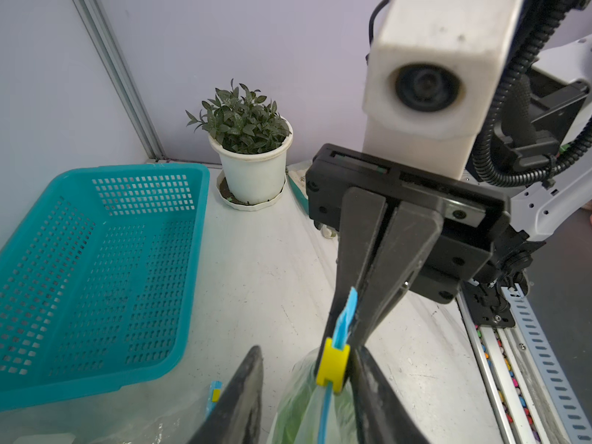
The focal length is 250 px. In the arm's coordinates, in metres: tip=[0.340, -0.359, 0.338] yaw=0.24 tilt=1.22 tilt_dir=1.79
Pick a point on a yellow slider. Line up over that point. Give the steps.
Yellow slider: at (333, 365)
Where the gripper would land: (313, 360)
Error right in the image ≈ 0.008 m
Error up in the image ≈ -0.002 m
Image right, in the arm's axes = (cos(yaw), sin(yaw)) = (cos(0.24), sin(0.24)) = (0.971, 0.238)
Image up, in the arm's axes = (-sin(yaw), cos(yaw)) = (-0.238, 0.971)
Move = error right × image right + error up × image up = 0.008 × (0.971, 0.238) + (-0.002) × (-0.238, 0.971) = (0.008, 0.000) m
Goal = tip + move = (0.340, -0.359) + (0.008, 0.000) = (0.348, -0.359) m
Length of the move = √(0.008² + 0.000²) = 0.008 m
Already lined up (within 0.02 m)? 0.008 < 0.02, so yes
